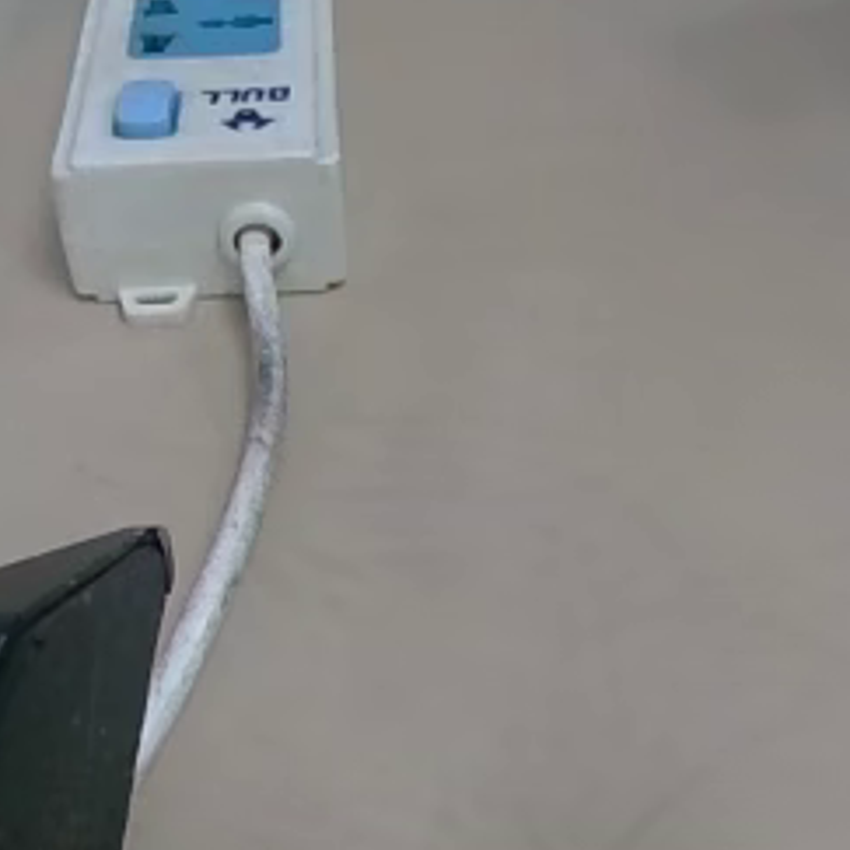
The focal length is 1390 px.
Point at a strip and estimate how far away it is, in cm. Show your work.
Position in the image: (204, 15)
Edge pixels: (72, 92), (334, 76)
Span in pixels = √((334 - 72)² + (92 - 76)²) = 262 px
Actual span ≈ 5.2 cm
Distance = focal length · actual span / span in pixels = 1390 · 5.2 / 262 = 27.6 cm
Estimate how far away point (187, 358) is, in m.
0.266
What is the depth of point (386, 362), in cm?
26.5
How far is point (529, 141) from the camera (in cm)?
32.5
